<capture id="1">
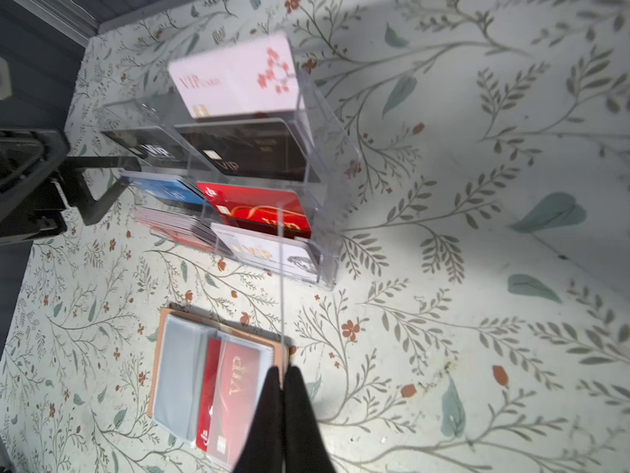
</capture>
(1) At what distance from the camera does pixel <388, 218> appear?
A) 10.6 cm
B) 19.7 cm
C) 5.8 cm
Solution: B
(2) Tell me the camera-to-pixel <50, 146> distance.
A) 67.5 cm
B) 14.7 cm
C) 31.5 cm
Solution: B
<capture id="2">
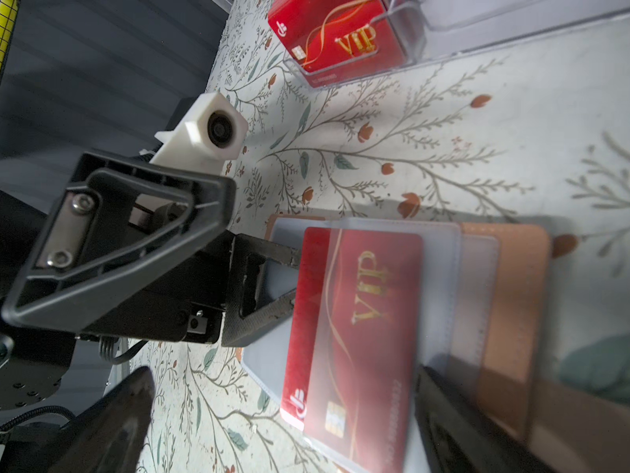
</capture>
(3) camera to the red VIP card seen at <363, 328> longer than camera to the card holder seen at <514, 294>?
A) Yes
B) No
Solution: A
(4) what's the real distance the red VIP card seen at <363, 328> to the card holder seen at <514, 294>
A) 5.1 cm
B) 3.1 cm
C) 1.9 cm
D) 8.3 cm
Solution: A
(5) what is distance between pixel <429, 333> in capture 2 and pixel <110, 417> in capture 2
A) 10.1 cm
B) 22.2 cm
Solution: A
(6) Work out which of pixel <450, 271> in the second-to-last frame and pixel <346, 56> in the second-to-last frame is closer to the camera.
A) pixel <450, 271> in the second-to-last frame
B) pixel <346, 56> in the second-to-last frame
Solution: A
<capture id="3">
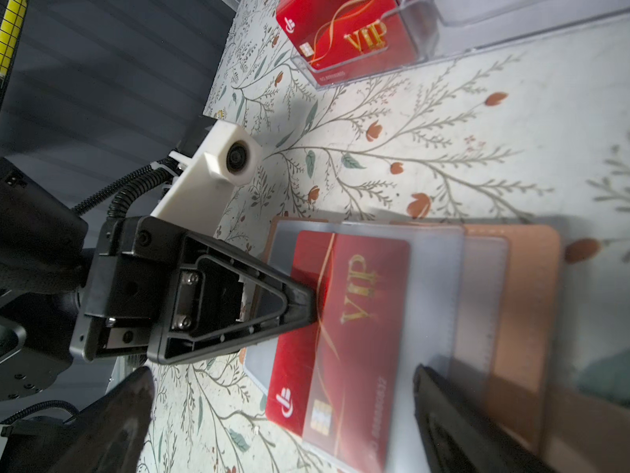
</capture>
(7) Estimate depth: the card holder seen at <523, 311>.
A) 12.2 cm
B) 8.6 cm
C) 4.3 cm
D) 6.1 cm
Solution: B
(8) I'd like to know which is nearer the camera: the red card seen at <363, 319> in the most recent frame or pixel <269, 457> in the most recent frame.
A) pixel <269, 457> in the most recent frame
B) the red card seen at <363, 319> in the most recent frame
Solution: B
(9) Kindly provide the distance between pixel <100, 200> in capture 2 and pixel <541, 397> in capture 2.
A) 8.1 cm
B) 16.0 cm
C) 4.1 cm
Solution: B
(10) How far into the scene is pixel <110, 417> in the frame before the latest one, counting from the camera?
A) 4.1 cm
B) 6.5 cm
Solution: B
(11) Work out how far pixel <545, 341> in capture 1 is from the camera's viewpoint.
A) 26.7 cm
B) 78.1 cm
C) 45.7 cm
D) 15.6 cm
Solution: D
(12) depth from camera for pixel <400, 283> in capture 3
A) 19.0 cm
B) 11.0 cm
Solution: B
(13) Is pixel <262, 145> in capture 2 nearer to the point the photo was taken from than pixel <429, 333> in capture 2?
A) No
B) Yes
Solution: A
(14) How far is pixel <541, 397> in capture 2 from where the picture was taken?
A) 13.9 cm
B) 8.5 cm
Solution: B
